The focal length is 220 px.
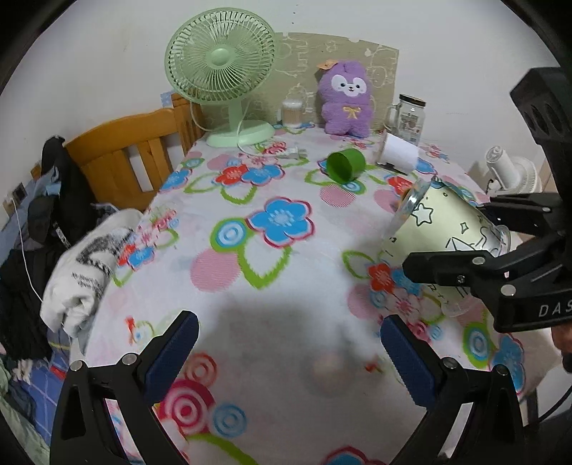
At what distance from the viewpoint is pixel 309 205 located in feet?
0.965

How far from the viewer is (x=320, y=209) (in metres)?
0.288

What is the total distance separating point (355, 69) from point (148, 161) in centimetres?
67.5

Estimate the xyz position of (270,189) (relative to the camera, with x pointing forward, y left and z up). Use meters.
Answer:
(0.322, 0.027, 0.090)

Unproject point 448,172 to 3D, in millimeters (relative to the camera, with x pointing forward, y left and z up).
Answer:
(400, -383, 184)

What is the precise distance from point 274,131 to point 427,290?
1.612ft

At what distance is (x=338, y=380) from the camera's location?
151 mm

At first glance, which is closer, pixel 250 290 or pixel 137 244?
pixel 250 290

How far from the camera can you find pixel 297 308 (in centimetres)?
19.6

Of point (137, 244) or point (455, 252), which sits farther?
point (137, 244)

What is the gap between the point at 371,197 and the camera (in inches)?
12.13

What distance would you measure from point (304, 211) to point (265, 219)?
0.052 meters

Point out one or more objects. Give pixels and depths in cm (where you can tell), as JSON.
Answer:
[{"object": "cup", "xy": [443, 229], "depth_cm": 9.7}, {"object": "green fan", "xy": [222, 72], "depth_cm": 28.6}, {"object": "purple plush toy", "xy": [345, 98], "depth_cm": 42.7}, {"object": "flowered tablecloth", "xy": [250, 250], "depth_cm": 24.1}, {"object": "glass jar", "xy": [409, 114]}]

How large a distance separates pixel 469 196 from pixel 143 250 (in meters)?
0.585

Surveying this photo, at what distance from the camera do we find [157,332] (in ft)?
0.567

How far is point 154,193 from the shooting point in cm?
66.6

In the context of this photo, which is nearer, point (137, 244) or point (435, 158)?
point (137, 244)

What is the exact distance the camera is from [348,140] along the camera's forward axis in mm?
474
